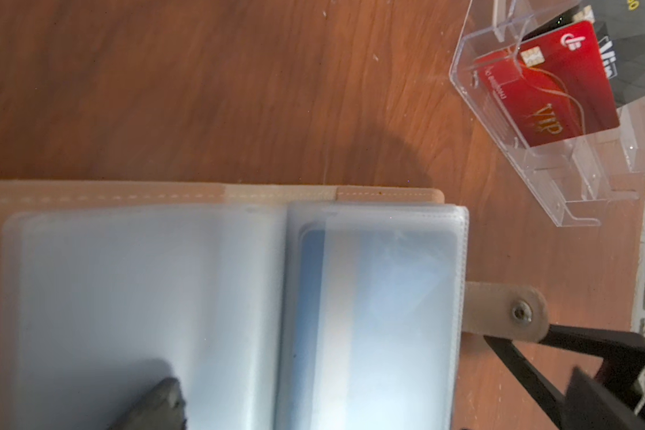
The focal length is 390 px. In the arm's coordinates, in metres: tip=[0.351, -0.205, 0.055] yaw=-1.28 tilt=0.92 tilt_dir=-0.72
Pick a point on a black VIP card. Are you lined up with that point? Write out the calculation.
Black VIP card: at (617, 10)
Where the gripper would land, going straight down: (317, 357)
Gap right in the picture ≈ 0.141 m
Gap up in the picture ≈ 0.116 m
Picture right, in the arm's axes = (cos(yaw), sin(yaw)) = (cos(-1.28), sin(-1.28)) = (0.287, -0.958)
Picture up, in the arm's axes = (-sin(yaw), cos(yaw)) = (0.958, 0.287)
Move = gap right · picture right + gap up · picture up = 0.141 · (0.287, -0.958) + 0.116 · (0.958, 0.287) = (0.152, -0.102) m
New position = tip + move = (0.351, -0.205) + (0.152, -0.102) = (0.503, -0.307) m
Length of the move = √(0.152² + (-0.102)²) = 0.183 m
Lined up (within 0.02 m)? 0.183 ≥ 0.02, so no
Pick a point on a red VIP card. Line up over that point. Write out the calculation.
Red VIP card: at (552, 87)
Where the gripper would land, going straight down: (317, 357)
Gap right in the picture ≈ 0.139 m
Gap up in the picture ≈ 0.086 m
Picture right, in the arm's axes = (cos(yaw), sin(yaw)) = (cos(-1.28), sin(-1.28)) = (0.287, -0.958)
Picture up, in the arm's axes = (-sin(yaw), cos(yaw)) = (0.958, 0.287)
Move = gap right · picture right + gap up · picture up = 0.139 · (0.287, -0.958) + 0.086 · (0.958, 0.287) = (0.122, -0.108) m
New position = tip + move = (0.351, -0.205) + (0.122, -0.108) = (0.473, -0.313) m
Length of the move = √(0.122² + (-0.108)²) = 0.163 m
Lined up before the move (within 0.02 m)? 0.163 ≥ 0.02, so no
